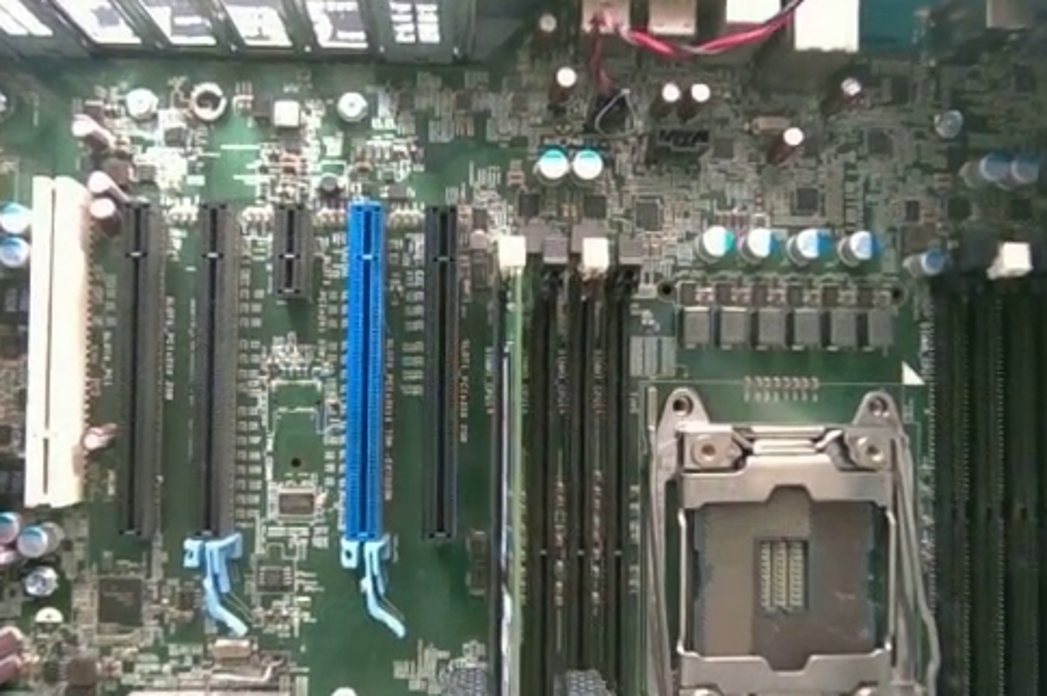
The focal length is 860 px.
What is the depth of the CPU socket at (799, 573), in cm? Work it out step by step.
Real size ≈ 7.8 cm
Opposite edges: (645, 572), (922, 575)
Size in the image = √((922 - 645)² + (575 - 572)²) = 277 px
Depth = focal length × real size / size in the image = 860 × 7.8 / 277 = 24.2 cm
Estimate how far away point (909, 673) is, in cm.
23.6
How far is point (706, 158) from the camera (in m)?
0.242
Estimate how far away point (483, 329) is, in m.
0.238
